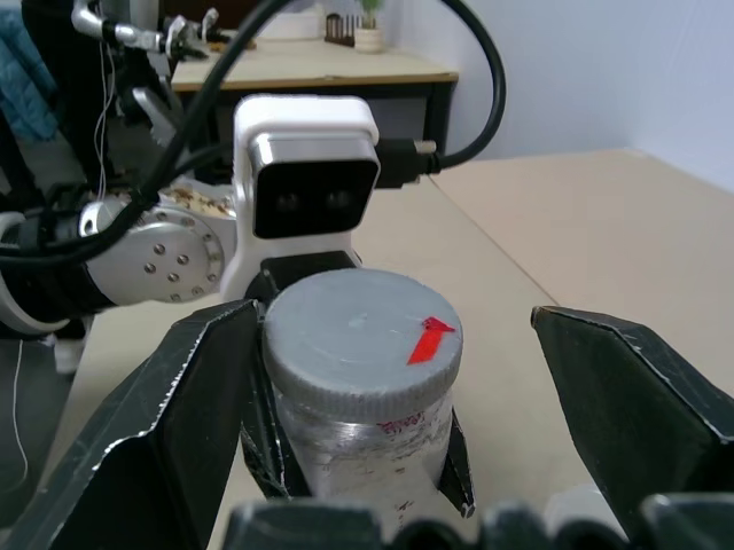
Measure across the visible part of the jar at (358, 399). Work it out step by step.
Physical size ≈ 4.0 cm
Edges: (274, 388), (451, 412)
Size in the image = sqrt((451 - 274)^2 + (412 - 388)^2) = 179 px
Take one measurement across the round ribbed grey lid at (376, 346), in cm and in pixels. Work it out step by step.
Physical size ≈ 4.3 cm
Edges: (263, 346), (461, 346)
Size in the image = 461 - 263 = 198 px
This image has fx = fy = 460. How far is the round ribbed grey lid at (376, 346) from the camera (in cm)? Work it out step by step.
Distance = focal length * physical size / size in the image = 460 * 4.3 / 198 = 10.0 cm
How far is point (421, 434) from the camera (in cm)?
9.7
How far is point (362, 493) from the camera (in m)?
0.101
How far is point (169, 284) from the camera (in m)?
0.226
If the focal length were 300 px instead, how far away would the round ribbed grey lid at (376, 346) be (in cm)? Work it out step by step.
Distance = focal length * physical size / size in the image = 300 * 4.3 / 198 = 6.5 cm
